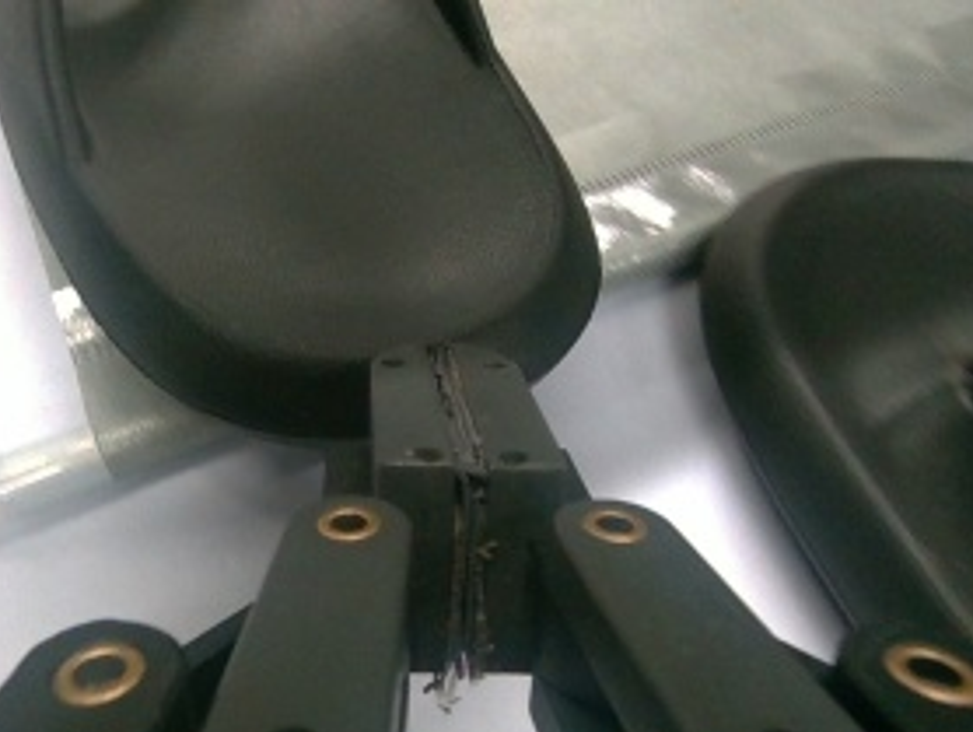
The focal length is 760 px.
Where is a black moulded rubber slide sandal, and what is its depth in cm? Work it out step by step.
Location: (292, 194)
Opposite edges: (40, 218), (589, 218)
Apparent size = 589 - 40 = 549 px
Real size ≈ 9.7 cm
Distance = focal length × real size / apparent size = 760 × 9.7 / 549 = 13.4 cm
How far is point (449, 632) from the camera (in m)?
0.08
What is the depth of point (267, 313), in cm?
11.5
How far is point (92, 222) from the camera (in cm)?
12.6
